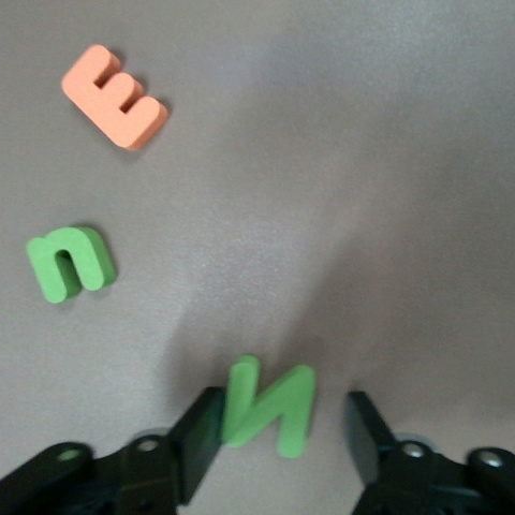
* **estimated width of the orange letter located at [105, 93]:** 2 cm.
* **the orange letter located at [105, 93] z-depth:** 14 cm.
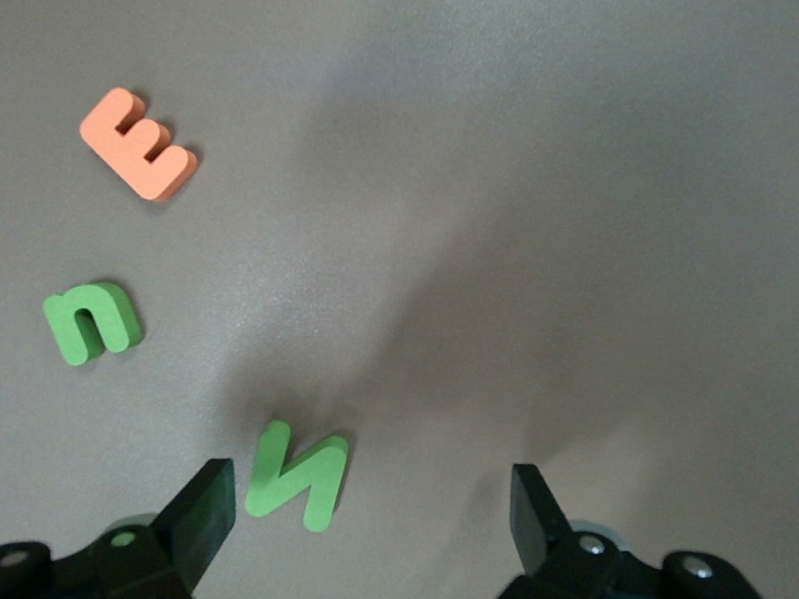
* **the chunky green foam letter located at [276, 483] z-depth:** 16 cm.
